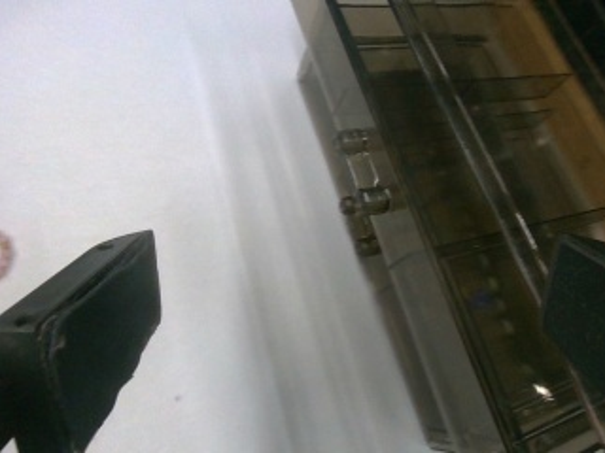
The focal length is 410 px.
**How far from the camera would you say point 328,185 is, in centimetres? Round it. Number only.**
25

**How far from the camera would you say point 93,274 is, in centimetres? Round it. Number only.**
7

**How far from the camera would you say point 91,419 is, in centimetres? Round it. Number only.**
6

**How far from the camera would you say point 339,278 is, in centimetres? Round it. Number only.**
23

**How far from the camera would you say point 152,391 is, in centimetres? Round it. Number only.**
19

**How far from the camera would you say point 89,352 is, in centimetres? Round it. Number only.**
6

